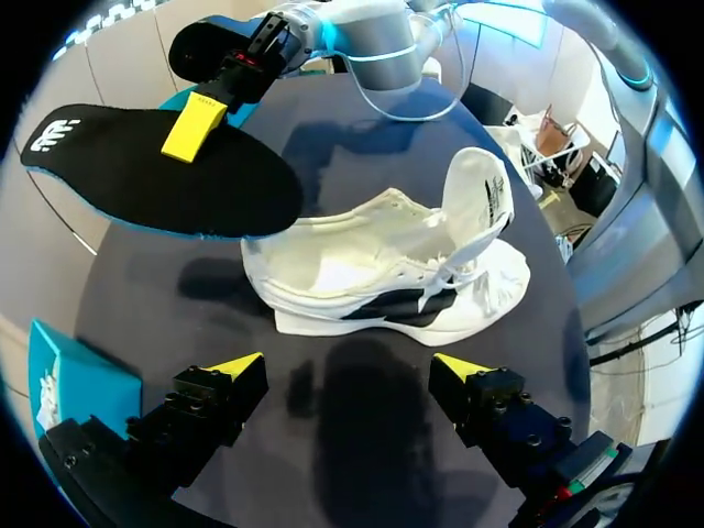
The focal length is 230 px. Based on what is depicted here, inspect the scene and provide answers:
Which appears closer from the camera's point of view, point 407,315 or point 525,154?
point 407,315

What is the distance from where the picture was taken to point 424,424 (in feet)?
0.603

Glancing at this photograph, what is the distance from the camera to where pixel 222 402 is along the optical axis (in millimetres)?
61

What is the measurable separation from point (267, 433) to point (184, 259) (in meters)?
0.263

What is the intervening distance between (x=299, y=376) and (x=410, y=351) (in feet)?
0.376

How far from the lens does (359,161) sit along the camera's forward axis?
36.6 cm

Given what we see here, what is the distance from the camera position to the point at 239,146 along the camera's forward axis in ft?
0.389

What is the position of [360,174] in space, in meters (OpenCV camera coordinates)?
(0.017, -0.151, 0.349)

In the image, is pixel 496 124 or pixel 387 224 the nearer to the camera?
pixel 387 224

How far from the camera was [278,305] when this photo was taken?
0.182m

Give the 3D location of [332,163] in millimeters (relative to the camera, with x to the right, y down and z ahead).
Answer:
(-29, -180, 364)

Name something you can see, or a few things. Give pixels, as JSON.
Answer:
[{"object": "shoe", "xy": [385, 264]}]

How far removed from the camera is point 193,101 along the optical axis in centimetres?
8.2

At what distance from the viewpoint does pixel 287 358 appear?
0.220 meters

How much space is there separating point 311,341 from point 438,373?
0.502ft

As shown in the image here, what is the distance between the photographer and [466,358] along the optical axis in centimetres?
21.3

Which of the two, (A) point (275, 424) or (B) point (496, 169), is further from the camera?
(A) point (275, 424)

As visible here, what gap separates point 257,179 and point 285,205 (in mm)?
23
